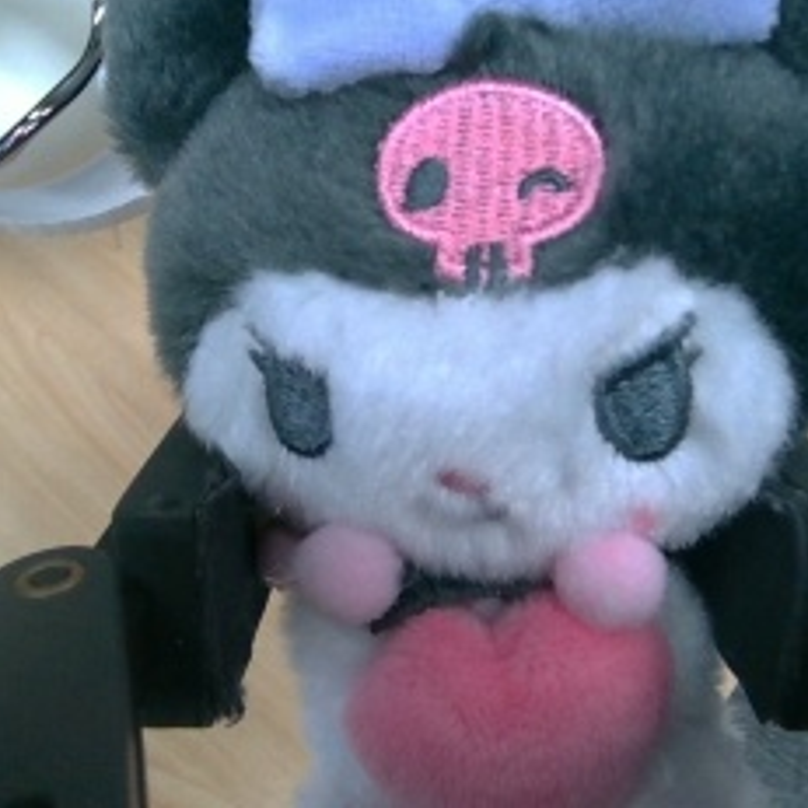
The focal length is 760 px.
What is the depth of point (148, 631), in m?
0.07
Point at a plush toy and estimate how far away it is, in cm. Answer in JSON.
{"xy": [512, 222], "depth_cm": 6.4}
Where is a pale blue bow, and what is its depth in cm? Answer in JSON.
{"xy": [355, 26], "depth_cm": 6.2}
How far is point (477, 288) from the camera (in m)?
0.07
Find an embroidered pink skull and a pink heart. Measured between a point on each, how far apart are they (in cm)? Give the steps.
Embroidered pink skull: pixel (491, 159), depth ~ 6.3 cm
Pink heart: pixel (508, 708), depth ~ 7.0 cm
Difference in the image plane ~ 4.9 cm
Depth difference = 7.0 - 6.3 = 0.7 cm
Distance = sqrt(difference in the image plane**2 + depth difference**2) = sqrt(4.9**2 + 0.7**2) = 4.9 cm
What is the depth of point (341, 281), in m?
0.07
